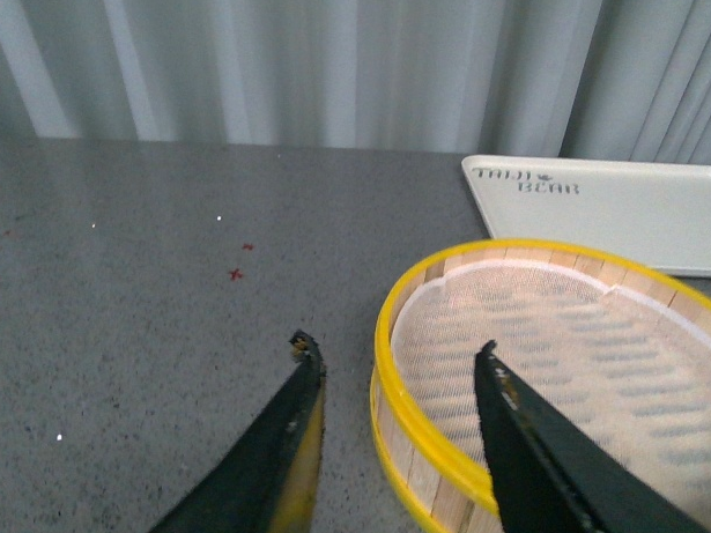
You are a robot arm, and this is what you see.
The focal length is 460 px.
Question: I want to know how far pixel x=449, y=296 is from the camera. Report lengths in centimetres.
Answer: Somewhere near 33.1 cm.

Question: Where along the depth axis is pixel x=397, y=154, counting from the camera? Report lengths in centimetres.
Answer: About 68.3 cm from the camera.

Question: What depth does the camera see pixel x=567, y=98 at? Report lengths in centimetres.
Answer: 64.9 cm or so.

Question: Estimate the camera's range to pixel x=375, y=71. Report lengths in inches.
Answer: Its depth is about 25.0 in.

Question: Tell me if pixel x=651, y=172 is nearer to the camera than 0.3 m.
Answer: Nope

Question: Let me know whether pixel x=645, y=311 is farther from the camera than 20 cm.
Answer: Yep

